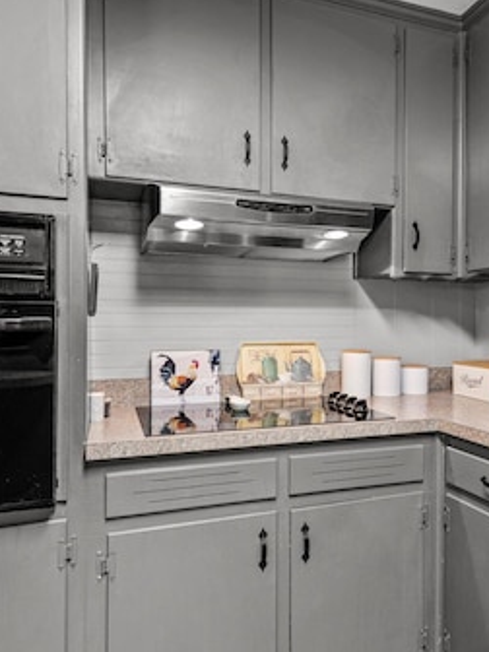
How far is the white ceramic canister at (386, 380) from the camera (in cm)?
262.1
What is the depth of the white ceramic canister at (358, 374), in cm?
259.6
